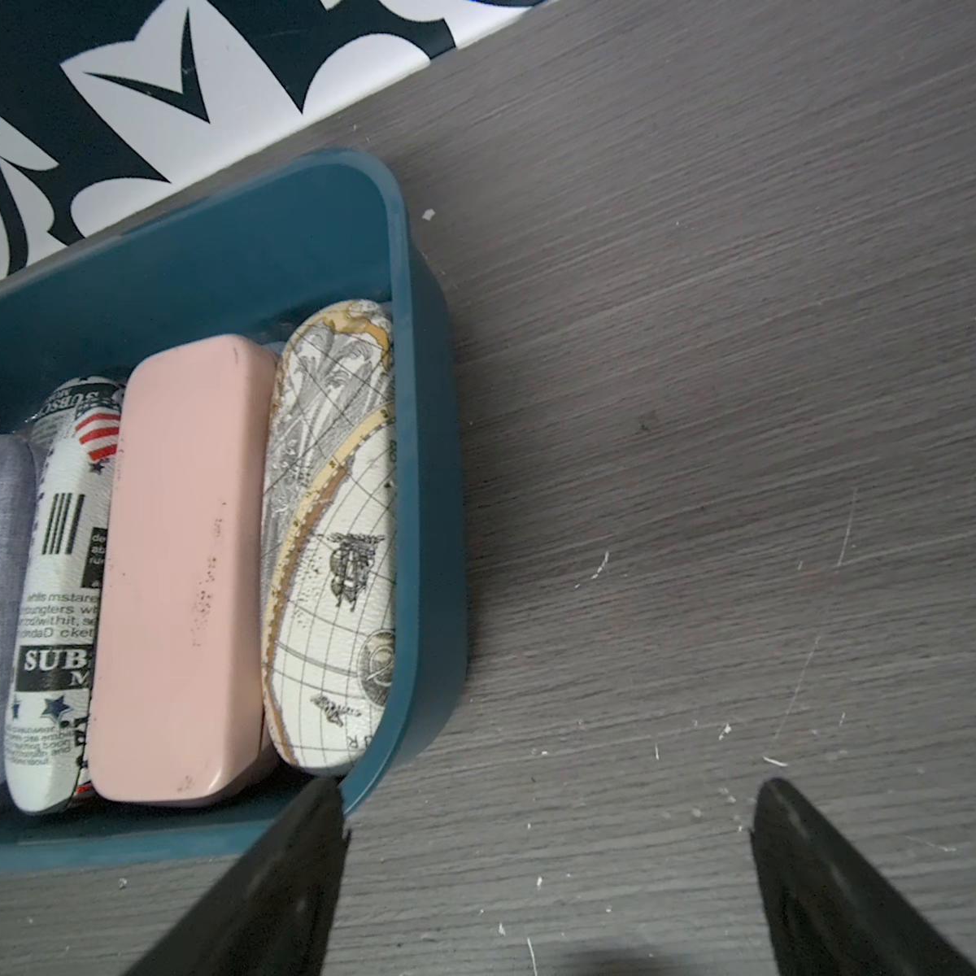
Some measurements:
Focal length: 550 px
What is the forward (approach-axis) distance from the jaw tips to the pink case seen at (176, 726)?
7.2 cm in the pointing direction.
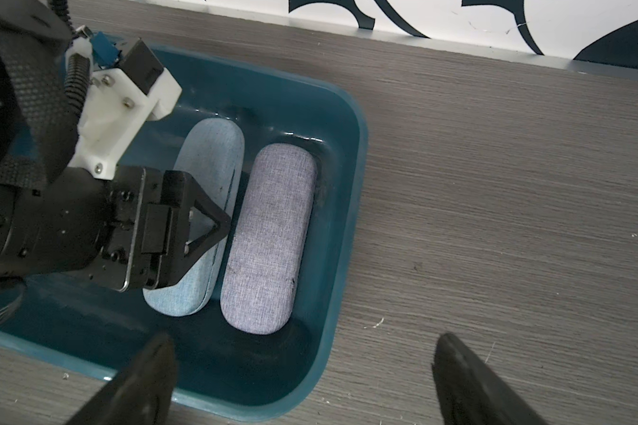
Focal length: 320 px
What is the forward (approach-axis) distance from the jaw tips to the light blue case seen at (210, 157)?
18.9 cm in the pointing direction.
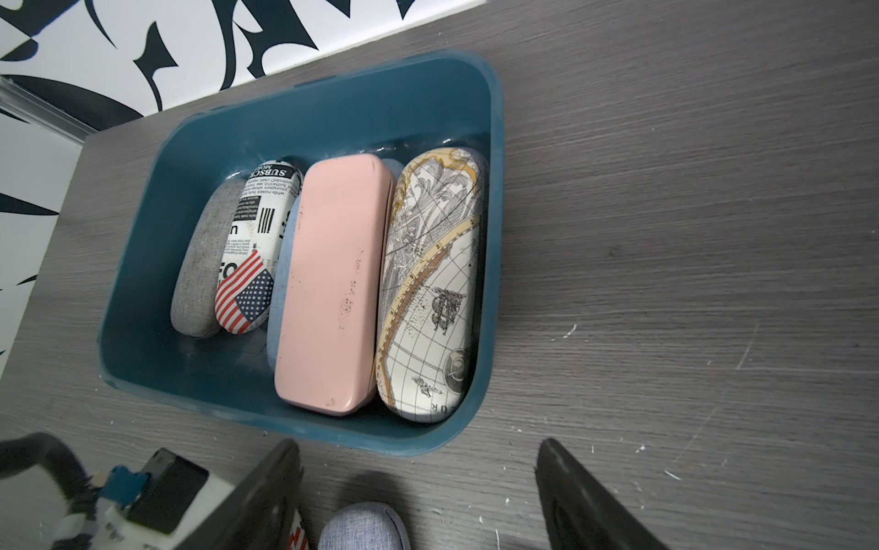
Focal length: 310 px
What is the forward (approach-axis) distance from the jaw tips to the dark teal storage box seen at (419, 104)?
22.0 cm in the pointing direction.
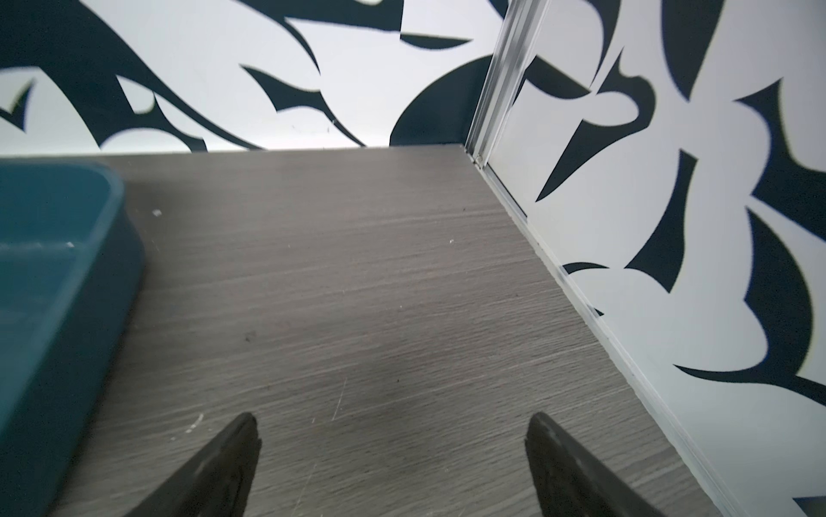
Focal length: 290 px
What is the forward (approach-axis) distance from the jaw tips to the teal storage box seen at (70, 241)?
15.8 cm in the pointing direction.
